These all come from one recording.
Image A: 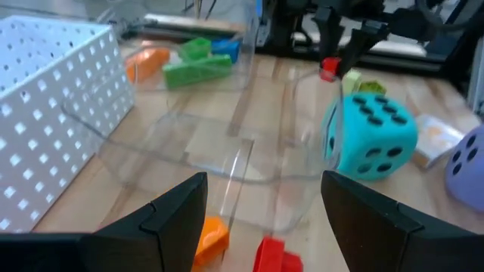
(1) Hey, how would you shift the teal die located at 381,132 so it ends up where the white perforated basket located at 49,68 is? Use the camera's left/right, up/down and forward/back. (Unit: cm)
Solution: Left: 33.4 centimetres; up: 6.2 centimetres; back: 1.9 centimetres
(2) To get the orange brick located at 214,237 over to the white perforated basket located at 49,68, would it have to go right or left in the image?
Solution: Left
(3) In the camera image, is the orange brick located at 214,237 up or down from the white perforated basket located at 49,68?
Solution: Down
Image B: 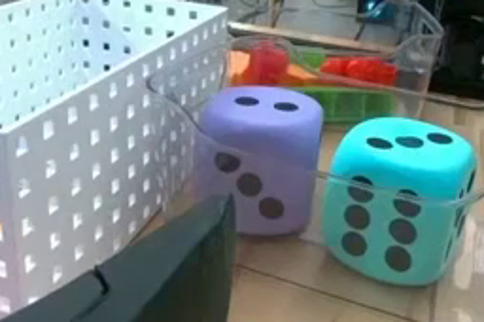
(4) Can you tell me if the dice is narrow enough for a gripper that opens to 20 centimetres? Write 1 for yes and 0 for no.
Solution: 1
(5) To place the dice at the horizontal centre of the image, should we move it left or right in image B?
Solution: Left
